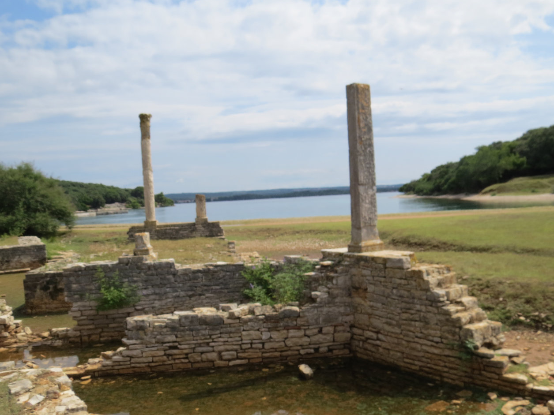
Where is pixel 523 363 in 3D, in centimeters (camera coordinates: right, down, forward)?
(398, 252, 729)

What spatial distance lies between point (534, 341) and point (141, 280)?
912 centimetres

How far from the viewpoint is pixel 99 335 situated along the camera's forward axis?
11557 mm

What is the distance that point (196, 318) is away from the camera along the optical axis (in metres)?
8.79

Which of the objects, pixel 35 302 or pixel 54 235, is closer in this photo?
pixel 35 302

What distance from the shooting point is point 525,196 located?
59.1 meters

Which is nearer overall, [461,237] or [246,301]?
[246,301]

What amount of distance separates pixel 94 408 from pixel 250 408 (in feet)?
8.46

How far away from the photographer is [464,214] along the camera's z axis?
35002 millimetres

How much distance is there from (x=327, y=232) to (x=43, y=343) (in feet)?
69.0

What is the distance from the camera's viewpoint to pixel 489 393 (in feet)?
22.6

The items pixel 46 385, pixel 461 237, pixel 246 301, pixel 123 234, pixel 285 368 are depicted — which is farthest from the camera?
pixel 123 234

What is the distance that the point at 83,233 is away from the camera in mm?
34796

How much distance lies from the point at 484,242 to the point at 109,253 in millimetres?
14090

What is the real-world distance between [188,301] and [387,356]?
5.77 meters

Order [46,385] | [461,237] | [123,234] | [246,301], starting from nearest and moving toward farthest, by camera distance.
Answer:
1. [46,385]
2. [246,301]
3. [461,237]
4. [123,234]

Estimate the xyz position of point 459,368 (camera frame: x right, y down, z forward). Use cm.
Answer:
(298, 264, 739)

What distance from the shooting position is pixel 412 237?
2139cm

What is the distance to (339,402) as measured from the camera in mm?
7125

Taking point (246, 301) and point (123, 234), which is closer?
point (246, 301)

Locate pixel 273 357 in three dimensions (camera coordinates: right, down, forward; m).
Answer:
(-0.08, 2.96, 8.94)

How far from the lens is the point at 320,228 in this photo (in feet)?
105

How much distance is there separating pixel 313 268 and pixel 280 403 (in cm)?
357
